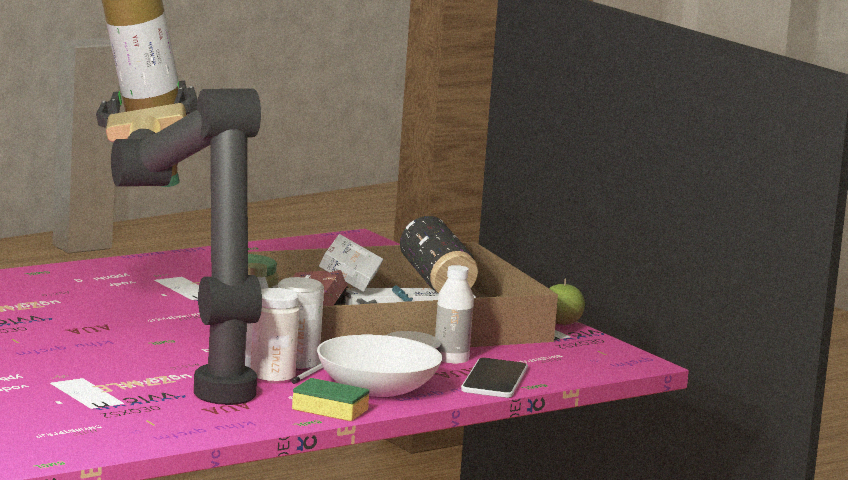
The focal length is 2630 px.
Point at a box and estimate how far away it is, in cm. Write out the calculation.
Position in the image: (351, 262)
Edge pixels: (328, 249), (373, 275)
Span in the image = √((373 - 328)² + (275 - 249)²) = 52 px
Real span ≈ 7.9 cm
Distance = focal length × real span / span in the image = 2630 × 7.9 / 52 = 399.6 cm
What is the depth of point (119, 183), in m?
3.640
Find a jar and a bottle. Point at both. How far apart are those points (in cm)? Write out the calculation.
Jar: pixel (435, 251), depth ≈ 400.3 cm
Bottle: pixel (142, 55), depth ≈ 389.1 cm
Difference across the image ≈ 52.2 cm
Depth difference = 400.3 - 389.1 = 11.2 cm
Distance = √(difference across the image² + depth difference²) = √(52.2² + 11.2²) = 53.4 cm
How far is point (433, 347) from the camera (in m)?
3.792
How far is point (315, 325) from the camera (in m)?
3.738
